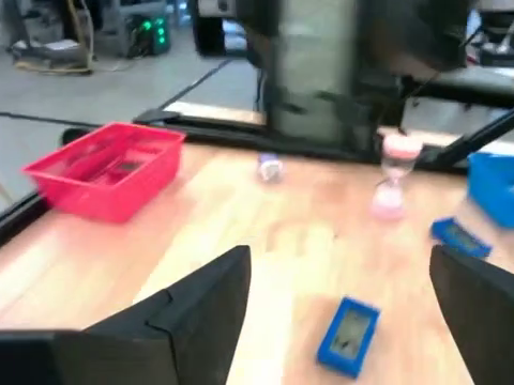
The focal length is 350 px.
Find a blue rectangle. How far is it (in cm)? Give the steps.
Position in the image: (347, 334)
Edges: (328, 329), (370, 345)
Apparent size = √((370 - 328)² + (345 - 329)²) = 45 px
Actual size ≈ 3.5 cm
Depth = focal length × actual size / apparent size = 350 × 3.5 / 45 = 27.2 cm
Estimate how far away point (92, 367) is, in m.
0.04
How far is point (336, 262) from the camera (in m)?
0.37
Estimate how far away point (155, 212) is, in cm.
41.1
